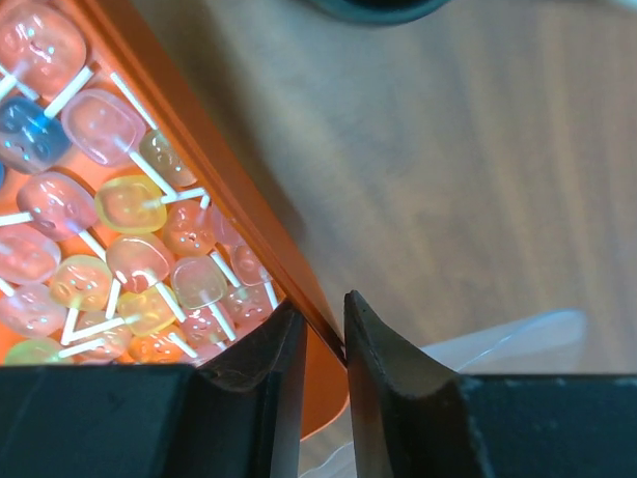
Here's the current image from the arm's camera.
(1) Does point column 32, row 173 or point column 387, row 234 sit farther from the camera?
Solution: Point column 387, row 234
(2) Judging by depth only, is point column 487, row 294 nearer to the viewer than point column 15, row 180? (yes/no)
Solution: No
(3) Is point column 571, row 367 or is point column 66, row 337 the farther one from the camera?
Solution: Point column 571, row 367
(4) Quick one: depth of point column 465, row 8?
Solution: 0.147 metres
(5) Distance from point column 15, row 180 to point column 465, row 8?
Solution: 0.164 metres
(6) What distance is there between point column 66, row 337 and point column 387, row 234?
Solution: 0.140 metres
